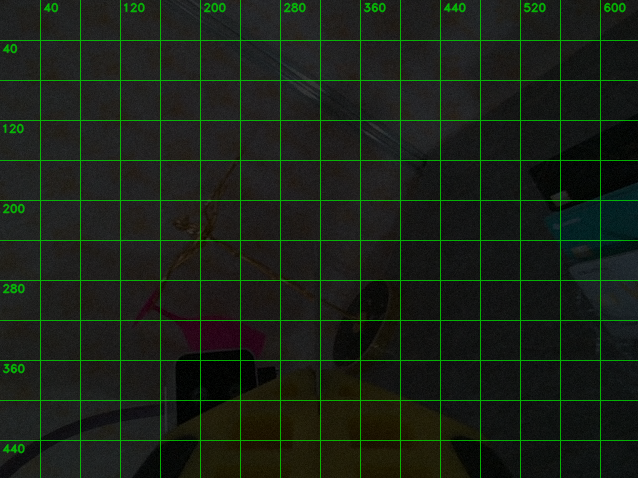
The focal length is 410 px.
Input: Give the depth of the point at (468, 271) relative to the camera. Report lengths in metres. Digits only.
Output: 0.490
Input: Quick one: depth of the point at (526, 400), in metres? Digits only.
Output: 0.326
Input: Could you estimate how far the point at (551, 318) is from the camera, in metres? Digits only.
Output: 0.347
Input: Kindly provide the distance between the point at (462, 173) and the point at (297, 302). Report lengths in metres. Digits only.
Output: 0.354
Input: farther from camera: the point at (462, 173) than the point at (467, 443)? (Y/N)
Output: Y
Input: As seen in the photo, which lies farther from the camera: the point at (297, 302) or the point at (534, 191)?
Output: point at (297, 302)
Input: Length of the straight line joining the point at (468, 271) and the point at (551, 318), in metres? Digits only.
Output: 0.147
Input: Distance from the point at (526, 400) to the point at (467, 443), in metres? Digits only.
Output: 0.317
